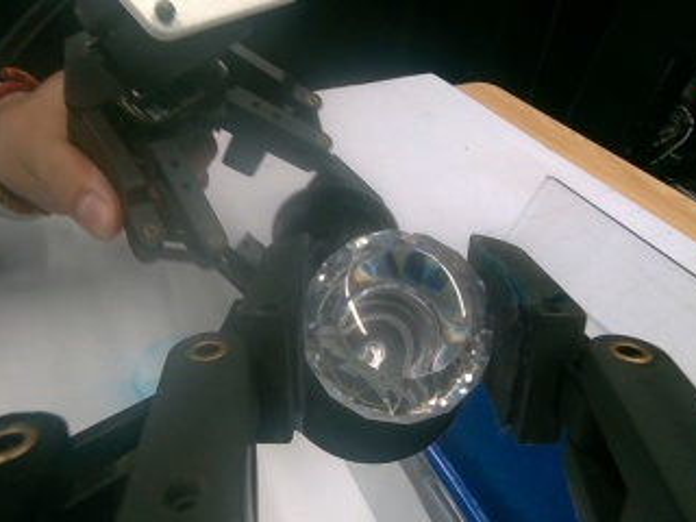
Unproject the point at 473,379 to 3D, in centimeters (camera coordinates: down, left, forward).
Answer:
(2.1, -2.2, 8.3)

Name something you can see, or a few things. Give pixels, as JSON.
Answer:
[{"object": "faceted clear glass lens", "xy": [396, 322]}]

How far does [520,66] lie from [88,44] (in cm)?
146.9

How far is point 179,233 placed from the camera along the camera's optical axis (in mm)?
179

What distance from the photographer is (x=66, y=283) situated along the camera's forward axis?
0.29 m

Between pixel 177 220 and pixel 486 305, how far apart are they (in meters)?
0.13

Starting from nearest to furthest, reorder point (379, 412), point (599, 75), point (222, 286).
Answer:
point (379, 412), point (222, 286), point (599, 75)

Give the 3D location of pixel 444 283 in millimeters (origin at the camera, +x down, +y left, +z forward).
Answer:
(4, -18, 89)

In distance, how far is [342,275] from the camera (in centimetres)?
9.1

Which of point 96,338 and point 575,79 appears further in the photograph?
point 575,79

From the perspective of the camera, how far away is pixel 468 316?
87 mm

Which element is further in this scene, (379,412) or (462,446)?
(462,446)

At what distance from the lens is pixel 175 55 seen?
17.6 cm

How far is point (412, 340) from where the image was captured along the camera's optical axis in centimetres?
8.8

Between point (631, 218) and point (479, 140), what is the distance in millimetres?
157

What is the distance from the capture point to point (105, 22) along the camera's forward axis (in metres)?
0.15

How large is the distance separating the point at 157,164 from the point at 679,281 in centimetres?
22.5

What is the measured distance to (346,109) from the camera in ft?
1.63
